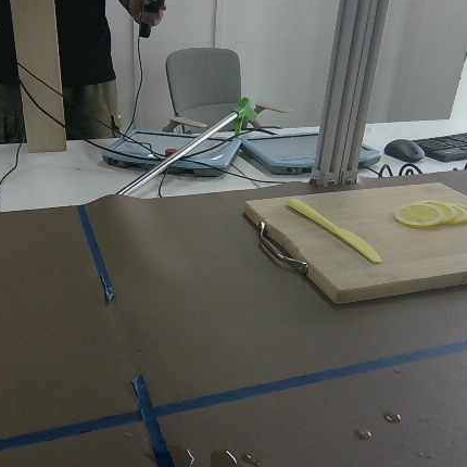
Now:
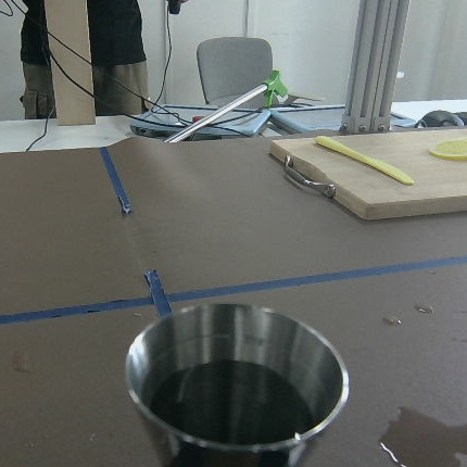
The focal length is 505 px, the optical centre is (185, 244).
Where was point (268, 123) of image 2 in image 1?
[239, 151]
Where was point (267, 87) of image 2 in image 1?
[237, 115]
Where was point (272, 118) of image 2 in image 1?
[242, 147]
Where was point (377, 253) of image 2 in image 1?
[348, 347]
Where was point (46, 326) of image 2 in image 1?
[41, 453]
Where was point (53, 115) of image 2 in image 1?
[22, 138]
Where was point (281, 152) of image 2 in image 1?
[256, 216]
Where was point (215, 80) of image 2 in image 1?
[184, 92]
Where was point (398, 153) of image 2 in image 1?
[365, 219]
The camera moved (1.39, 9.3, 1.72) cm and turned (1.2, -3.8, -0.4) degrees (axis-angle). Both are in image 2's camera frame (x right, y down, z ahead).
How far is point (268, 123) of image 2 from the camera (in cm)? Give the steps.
Same point in image 1: (239, 151)
Lens distortion: small
Without the rotation = (239, 151) rotated by (-1.2, 3.8, 0.4) degrees = (274, 162)
Parallax in y = 162 - 123 = 39 px
Pixels from centre = 162 - 244 = -82 px
Depth = (focal length * move down - pixels from centre * move ahead) / parallax = (505 * 9.3 - (-82) * 1.72) / 39 = (4696.5 - (-141.04)) / 39 = 4837.54 / 39 = 124.0 cm
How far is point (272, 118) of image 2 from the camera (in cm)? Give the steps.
Same point in image 1: (242, 147)
Lens distortion: small
Without the rotation = (242, 147) rotated by (-1.2, 3.8, 0.4) degrees = (277, 158)
Parallax in y = 158 - 118 = 40 px
Pixels from centre = 158 - 244 = -86 px
Depth = (focal length * move down - pixels from centre * move ahead) / parallax = (505 * 9.3 - (-86) * 1.72) / 40 = (4696.5 - (-147.92)) / 40 = 4844.42 / 40 = 121.1 cm
